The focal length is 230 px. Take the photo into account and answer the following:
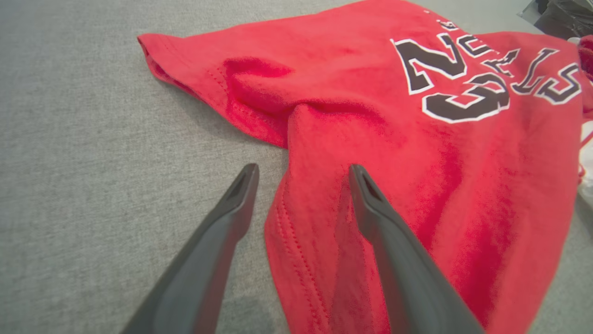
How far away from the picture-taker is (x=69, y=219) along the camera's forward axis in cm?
9.9

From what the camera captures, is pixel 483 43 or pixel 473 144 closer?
pixel 473 144

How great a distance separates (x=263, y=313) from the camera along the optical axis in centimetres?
9.7

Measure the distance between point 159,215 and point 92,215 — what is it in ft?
0.10

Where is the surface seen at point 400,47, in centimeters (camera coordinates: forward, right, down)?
(17.2, 8.1, -8.7)

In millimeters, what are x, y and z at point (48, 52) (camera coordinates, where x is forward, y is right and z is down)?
(146, -172, -75)

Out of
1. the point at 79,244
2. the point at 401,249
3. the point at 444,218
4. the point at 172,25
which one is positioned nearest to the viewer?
the point at 401,249

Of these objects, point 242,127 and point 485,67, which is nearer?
point 242,127

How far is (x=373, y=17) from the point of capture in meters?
0.20

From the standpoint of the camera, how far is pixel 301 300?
0.322ft

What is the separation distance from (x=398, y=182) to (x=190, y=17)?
0.698 feet

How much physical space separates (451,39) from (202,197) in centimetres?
23.8

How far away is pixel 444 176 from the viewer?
130mm

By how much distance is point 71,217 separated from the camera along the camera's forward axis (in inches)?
3.89

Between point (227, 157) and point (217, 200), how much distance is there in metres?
0.03

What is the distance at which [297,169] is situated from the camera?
11.6cm

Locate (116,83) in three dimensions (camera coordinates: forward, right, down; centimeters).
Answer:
(14.0, -11.4, -4.9)

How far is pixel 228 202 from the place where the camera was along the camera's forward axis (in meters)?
0.08

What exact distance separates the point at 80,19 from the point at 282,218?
22.9 cm

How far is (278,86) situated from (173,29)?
122mm

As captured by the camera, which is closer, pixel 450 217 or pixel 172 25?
pixel 450 217

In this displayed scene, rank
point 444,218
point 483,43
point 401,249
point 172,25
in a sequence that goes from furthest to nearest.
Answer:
1. point 483,43
2. point 172,25
3. point 444,218
4. point 401,249

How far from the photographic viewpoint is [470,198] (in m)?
0.12
